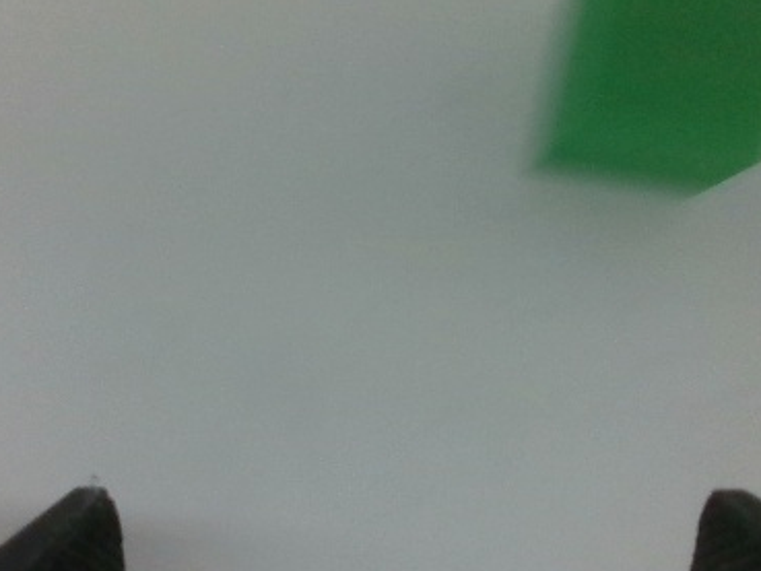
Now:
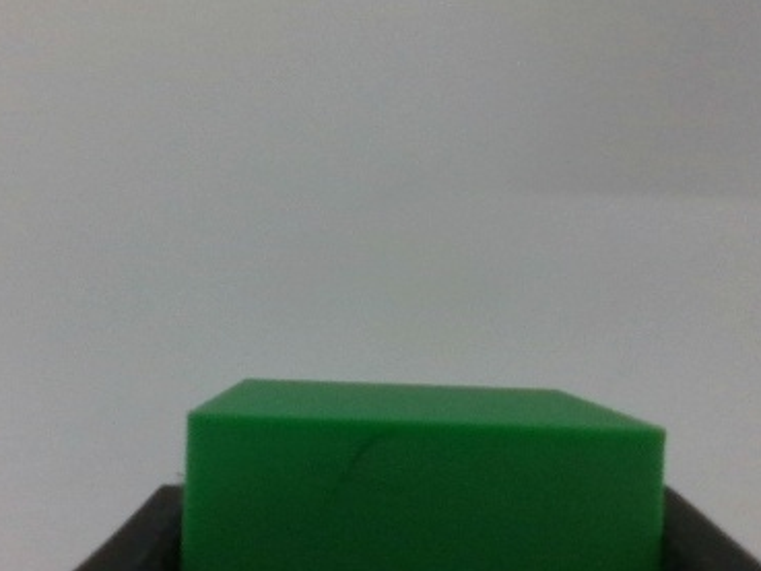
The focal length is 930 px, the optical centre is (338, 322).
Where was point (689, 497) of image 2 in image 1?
[724, 400]
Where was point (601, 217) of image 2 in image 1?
hidden
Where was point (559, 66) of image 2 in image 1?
out of view
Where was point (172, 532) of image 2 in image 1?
on the gripper
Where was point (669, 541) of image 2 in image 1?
on the gripper
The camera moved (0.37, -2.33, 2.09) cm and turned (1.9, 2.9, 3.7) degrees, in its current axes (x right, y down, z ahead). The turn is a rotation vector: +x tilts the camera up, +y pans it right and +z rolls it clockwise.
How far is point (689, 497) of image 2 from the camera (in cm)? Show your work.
In image 1: (724, 400)
Lens distortion: small
With the camera's turn undone = (724, 400) rotated by (-1.9, -2.9, -3.7) degrees = (676, 406)
Disparity in y = 406 - 497 = -91 px
Pixels from centre = 406 - 322 = 84 px
Depth = (focal length * move down - pixels from centre * move ahead) / disparity = (930 * (-2.33) - 84 * 2.09) / (-91) = (-2166.9 - 175.56) / (-91) = -2342.46 / (-91) = 25.7 cm
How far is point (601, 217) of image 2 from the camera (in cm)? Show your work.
In image 1: hidden, so can't triangulate
Estimated depth ≈ 26.0 cm
